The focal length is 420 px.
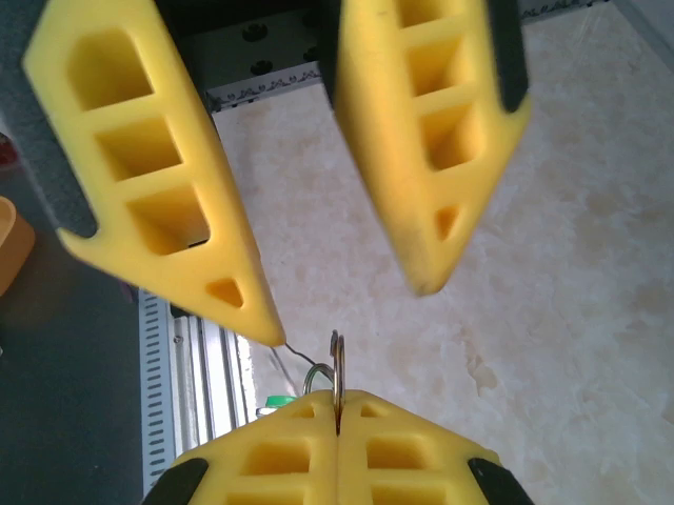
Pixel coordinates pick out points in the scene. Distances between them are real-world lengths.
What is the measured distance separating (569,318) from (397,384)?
21.8 cm

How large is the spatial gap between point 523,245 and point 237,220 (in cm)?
52.6

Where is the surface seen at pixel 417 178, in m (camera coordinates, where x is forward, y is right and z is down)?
(0.076, 0.015, -0.014)

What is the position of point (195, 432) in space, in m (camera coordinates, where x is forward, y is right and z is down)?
(0.488, -0.168, 0.209)

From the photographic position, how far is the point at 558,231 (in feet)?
1.74

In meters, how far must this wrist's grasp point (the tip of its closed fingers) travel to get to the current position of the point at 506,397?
0.43

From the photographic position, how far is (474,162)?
0.08m

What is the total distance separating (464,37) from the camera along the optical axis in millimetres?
72

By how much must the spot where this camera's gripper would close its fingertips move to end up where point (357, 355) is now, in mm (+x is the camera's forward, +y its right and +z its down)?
(408, 24, 83)

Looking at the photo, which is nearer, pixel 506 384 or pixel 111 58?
pixel 111 58

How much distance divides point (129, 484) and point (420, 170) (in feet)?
1.80

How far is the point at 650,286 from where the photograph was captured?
48.8 centimetres

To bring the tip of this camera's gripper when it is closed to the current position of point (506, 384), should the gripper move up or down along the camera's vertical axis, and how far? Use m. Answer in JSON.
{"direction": "down", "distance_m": 0.109}

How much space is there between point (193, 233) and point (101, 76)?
33mm

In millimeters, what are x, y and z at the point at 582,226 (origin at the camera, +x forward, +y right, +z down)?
(530, 317, -39)

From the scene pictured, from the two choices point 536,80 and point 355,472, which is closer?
point 355,472

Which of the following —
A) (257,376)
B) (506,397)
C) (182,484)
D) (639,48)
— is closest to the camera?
(182,484)

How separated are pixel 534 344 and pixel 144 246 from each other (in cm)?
49.7

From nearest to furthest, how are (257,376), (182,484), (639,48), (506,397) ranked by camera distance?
(182,484)
(506,397)
(257,376)
(639,48)

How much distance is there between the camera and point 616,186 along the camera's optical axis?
0.55 meters

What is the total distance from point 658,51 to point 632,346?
480 millimetres

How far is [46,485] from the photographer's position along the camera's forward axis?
0.48 meters

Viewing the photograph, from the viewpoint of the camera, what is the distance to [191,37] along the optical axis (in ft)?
0.34

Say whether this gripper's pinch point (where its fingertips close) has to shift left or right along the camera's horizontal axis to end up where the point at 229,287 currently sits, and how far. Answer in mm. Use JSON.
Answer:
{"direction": "left", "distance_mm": 21}

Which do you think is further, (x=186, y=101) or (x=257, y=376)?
(x=257, y=376)

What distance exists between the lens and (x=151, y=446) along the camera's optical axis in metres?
0.49

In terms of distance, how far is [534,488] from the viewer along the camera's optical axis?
1.380 ft
